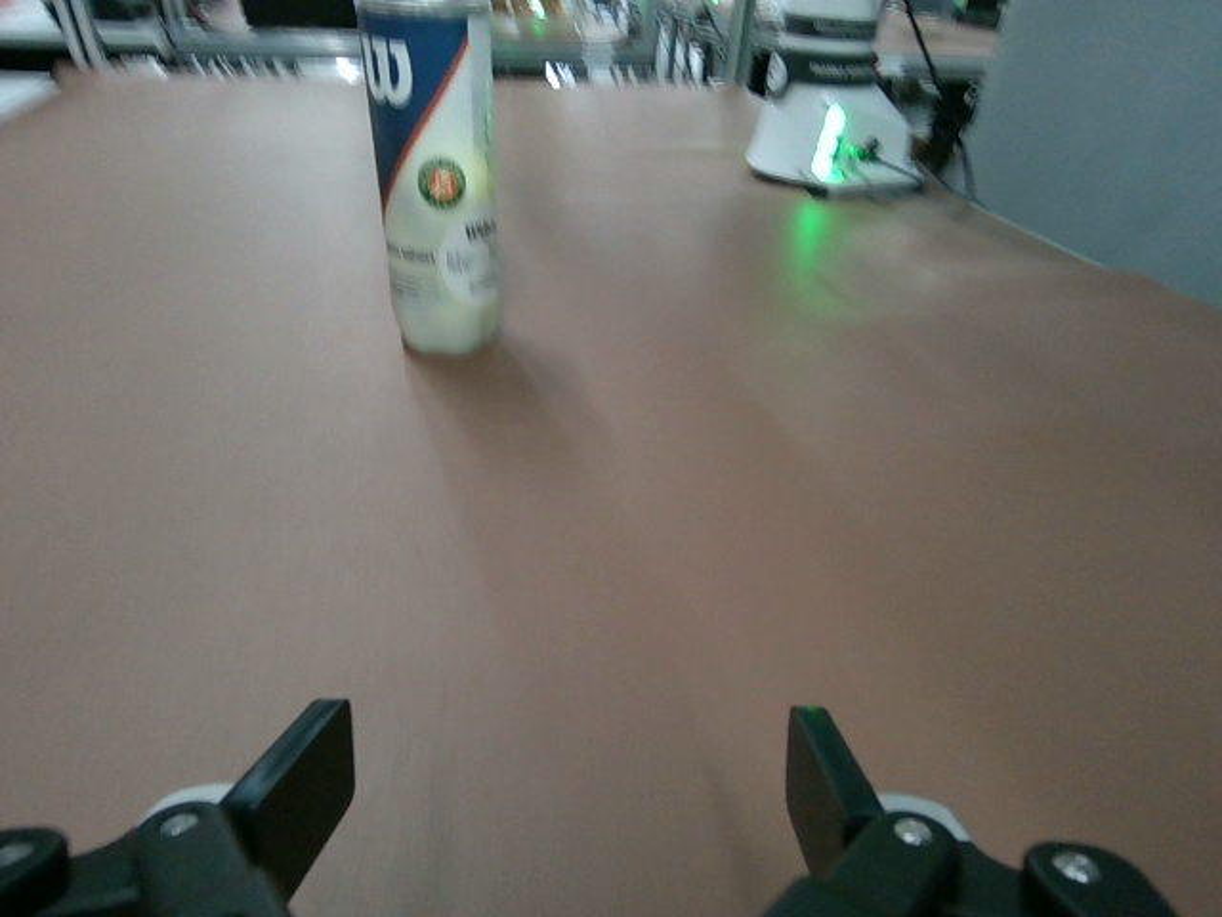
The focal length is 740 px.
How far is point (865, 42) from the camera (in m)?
0.832
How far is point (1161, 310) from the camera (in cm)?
64.8
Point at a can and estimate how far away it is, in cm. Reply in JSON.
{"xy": [426, 52], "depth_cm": 39.3}
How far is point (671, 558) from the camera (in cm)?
35.8
